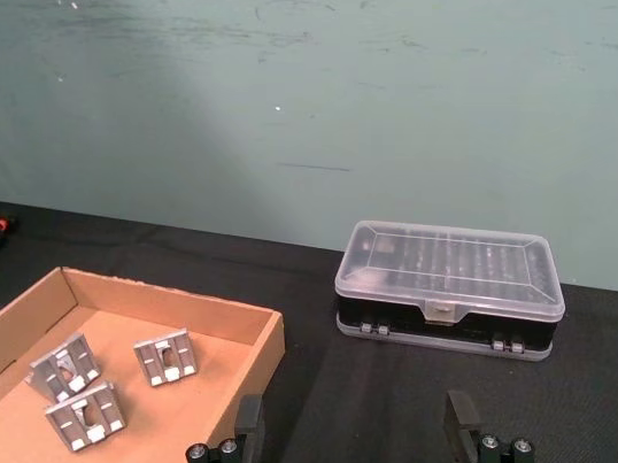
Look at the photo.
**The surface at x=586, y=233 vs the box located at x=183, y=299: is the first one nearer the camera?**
no

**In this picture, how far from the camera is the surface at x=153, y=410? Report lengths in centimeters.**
30.2 cm

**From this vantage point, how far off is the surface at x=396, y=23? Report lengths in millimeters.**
555 mm

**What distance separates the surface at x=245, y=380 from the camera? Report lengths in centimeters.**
27.8 cm

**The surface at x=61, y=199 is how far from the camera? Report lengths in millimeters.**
958 mm

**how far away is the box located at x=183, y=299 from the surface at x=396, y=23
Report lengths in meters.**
0.421 m

